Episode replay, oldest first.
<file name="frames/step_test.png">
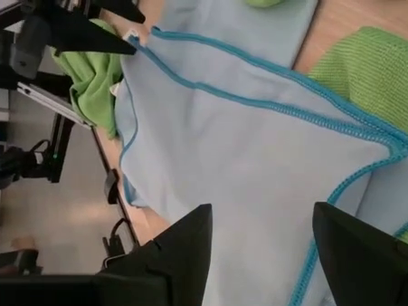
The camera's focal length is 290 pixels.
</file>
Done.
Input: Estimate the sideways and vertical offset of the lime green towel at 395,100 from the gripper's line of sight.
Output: 7.7 cm to the right, 3.3 cm up.
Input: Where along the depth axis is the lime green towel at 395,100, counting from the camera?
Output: ~15.7 cm.
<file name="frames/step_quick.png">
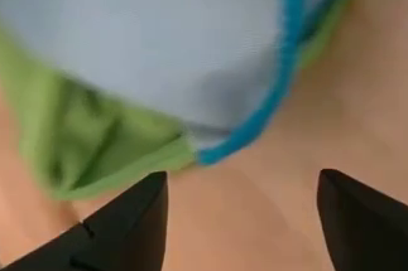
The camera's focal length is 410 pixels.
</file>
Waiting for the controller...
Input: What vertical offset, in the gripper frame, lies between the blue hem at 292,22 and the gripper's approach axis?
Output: 4.0 cm up.
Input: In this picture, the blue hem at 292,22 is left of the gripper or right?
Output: Right.
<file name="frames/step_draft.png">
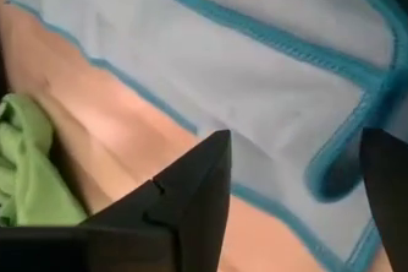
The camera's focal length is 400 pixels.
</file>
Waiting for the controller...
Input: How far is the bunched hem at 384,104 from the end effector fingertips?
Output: ~2.7 cm.
